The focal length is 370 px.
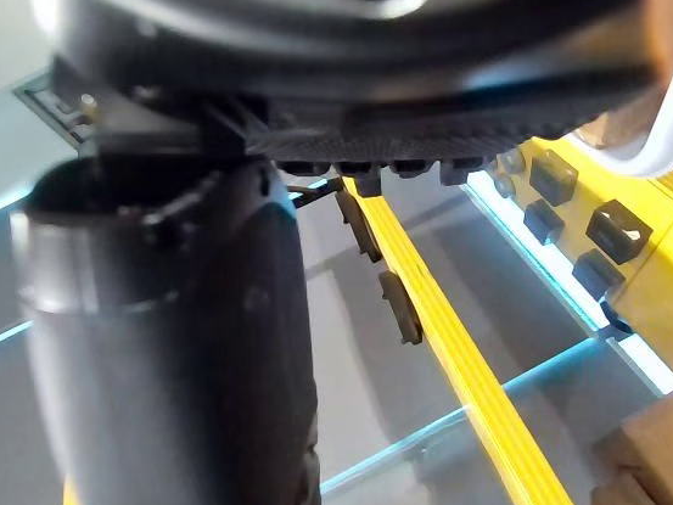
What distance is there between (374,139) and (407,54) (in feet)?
0.06

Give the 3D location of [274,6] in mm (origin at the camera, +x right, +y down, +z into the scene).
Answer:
(-8, -30, 45)

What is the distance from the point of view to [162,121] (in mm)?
54

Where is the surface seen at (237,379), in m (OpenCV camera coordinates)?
(-0.013, 0.017, 0.050)

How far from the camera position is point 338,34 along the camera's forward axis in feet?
0.15

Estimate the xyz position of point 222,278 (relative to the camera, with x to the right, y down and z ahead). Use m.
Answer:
(-0.014, 0.003, 0.048)

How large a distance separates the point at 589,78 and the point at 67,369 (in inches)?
2.96

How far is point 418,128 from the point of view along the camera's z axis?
0.06m

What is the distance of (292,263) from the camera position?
2.51 inches

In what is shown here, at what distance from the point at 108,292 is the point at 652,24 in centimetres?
7.4

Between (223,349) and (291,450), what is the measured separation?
25 mm

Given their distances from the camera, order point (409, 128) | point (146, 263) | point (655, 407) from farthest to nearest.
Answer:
point (655, 407)
point (409, 128)
point (146, 263)

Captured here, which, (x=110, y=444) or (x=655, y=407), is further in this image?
(x=655, y=407)

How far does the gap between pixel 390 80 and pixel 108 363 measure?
4.9cm

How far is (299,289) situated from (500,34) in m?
0.05

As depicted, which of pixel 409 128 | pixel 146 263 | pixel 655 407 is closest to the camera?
pixel 146 263

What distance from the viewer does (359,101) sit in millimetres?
56

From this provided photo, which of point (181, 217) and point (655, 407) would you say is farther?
point (655, 407)

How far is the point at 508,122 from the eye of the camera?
59 mm

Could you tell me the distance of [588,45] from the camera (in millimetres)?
48

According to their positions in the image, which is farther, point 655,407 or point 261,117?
point 655,407

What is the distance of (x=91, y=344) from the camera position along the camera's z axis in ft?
0.13

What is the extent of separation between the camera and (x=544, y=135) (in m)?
0.06
